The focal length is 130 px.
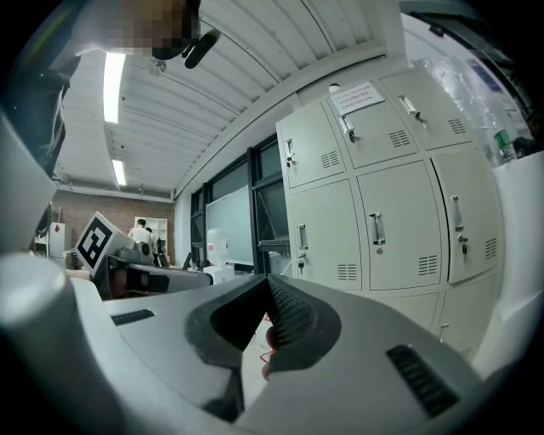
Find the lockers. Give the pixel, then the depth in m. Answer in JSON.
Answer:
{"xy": [374, 212], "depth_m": 0.370}

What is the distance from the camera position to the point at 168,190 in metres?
3.734

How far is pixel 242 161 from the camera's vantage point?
2.270 m

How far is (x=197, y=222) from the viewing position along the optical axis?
331.4 cm

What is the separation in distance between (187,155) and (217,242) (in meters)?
2.078

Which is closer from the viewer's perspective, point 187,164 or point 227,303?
point 227,303

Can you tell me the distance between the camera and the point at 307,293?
0.078 metres

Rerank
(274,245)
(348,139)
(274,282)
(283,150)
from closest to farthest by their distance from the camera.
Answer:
(274,282), (348,139), (283,150), (274,245)

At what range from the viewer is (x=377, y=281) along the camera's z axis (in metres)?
0.335

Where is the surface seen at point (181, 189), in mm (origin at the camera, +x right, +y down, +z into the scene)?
(-2706, -716, 3428)

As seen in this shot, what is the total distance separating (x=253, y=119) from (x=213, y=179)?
1.864m

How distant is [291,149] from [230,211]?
6.217 ft

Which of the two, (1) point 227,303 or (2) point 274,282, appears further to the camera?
(2) point 274,282

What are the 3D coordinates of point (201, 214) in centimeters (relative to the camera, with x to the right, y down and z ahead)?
(-175.1, 3.2, 306.1)

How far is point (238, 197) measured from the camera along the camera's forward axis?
85.52 inches

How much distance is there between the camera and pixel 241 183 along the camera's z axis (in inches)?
88.57

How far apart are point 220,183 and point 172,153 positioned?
1.220 meters

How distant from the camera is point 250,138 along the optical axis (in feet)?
5.827
